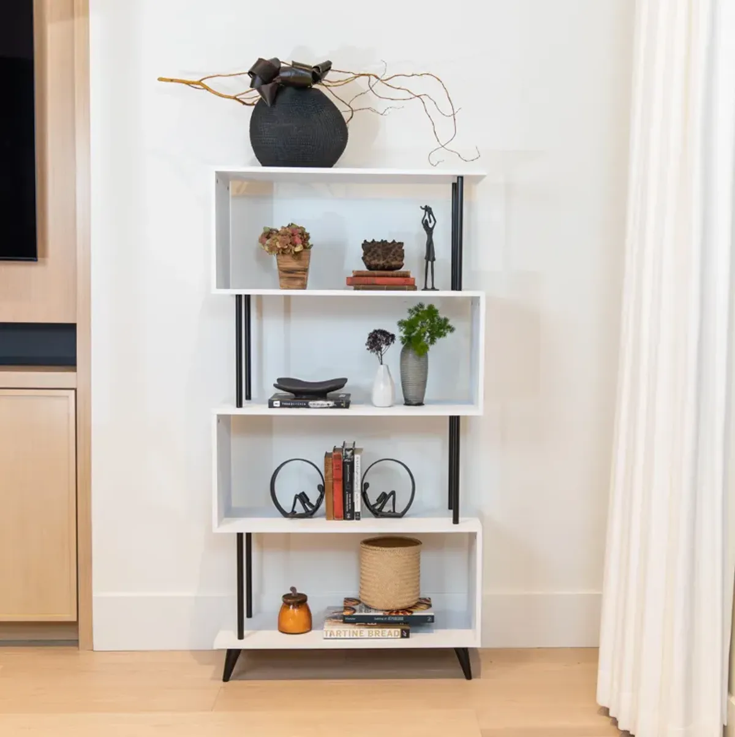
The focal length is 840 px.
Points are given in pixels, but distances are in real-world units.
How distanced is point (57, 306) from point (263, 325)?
644 millimetres

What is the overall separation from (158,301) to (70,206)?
0.40 metres

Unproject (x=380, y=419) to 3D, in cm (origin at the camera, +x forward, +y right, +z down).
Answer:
(258, 4, 16)

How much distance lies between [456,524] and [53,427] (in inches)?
48.8

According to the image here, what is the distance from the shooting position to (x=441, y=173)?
226 cm

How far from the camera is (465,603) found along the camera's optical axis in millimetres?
2623

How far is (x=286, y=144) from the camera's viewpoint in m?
2.28

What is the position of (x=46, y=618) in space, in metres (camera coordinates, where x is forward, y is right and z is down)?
(2.55, -0.98, 0.76)

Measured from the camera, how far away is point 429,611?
2412 millimetres

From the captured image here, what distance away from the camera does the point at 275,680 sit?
236cm

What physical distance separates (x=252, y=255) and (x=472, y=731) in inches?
57.7

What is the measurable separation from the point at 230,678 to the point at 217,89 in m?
1.72

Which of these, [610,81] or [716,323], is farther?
[610,81]

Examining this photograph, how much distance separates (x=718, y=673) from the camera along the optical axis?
1.80m

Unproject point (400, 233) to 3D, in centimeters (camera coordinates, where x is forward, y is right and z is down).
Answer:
(255, 10, -41)

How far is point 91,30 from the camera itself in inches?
97.0

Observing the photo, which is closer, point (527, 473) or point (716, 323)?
point (716, 323)

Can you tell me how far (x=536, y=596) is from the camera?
2.61 m

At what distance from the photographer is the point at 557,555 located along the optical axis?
2619 millimetres

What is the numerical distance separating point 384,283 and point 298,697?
3.77ft

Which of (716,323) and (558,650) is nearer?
(716,323)
